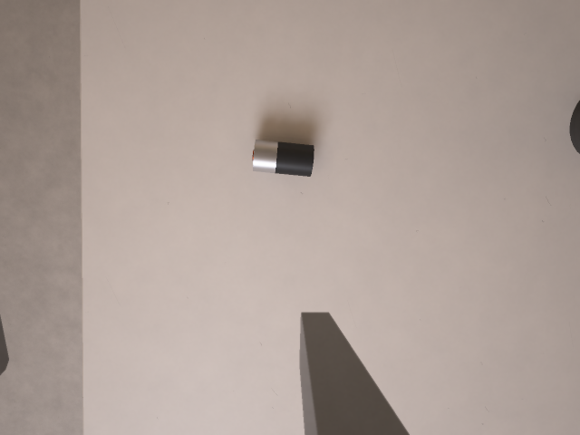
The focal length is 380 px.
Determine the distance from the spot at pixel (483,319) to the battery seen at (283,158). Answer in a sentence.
Taking depth into account, the spot at pixel (483,319) and the battery seen at (283,158) are 32.4 cm apart.
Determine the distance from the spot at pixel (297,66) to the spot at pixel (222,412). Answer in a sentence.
Taking depth into account, the spot at pixel (297,66) and the spot at pixel (222,412) are 43.1 cm apart.
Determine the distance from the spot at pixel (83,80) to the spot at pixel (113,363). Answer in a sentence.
Taking depth into account, the spot at pixel (83,80) and the spot at pixel (113,363) are 33.1 cm apart.
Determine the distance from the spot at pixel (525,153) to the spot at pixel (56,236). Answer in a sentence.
Taking depth into account, the spot at pixel (525,153) and the spot at pixel (56,236) are 126.5 cm apart.
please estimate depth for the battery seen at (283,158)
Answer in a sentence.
The distance between the lens and the battery seen at (283,158) is 38.3 cm.
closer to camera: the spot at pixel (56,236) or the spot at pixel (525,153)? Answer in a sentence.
Between the spot at pixel (56,236) and the spot at pixel (525,153), the one that comes first in depth is the spot at pixel (525,153).
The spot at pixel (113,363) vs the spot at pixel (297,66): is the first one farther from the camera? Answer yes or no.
yes
